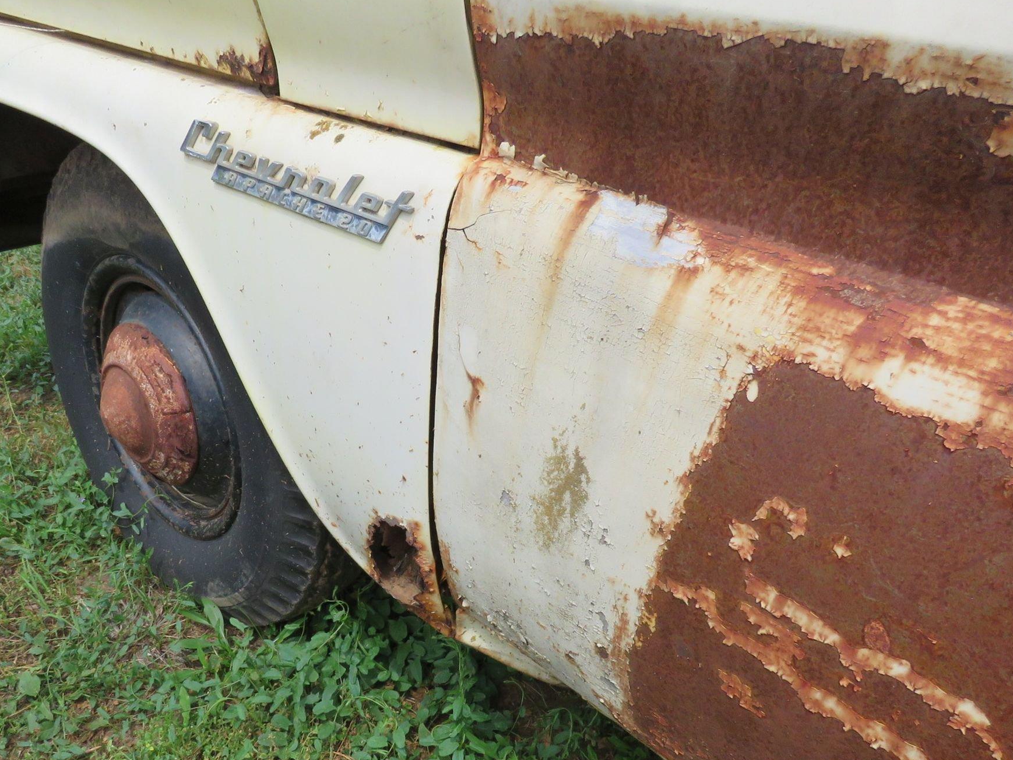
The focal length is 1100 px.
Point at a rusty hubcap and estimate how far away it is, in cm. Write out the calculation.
Position in the image: (147, 405)
Opposite edges: (118, 325), (176, 485)
Size in the image = √((176 - 118)² + (485 - 325)²) = 170 px
True size ≈ 28.3 cm
Depth = focal length · true size / size in the image = 1100 · 28.3 / 170 = 183.1 cm
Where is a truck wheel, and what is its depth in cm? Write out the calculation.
Position in the image: (169, 407)
Opposite edges: (60, 171), (274, 617)
Size in the image = √((274 - 60)² + (617 - 171)²) = 495 px
True size ≈ 83.5 cm
Depth = focal length · true size / size in the image = 1100 · 83.5 / 495 = 185.6 cm
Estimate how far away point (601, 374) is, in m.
1.102
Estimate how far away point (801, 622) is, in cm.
102.4
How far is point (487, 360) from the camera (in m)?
1.204
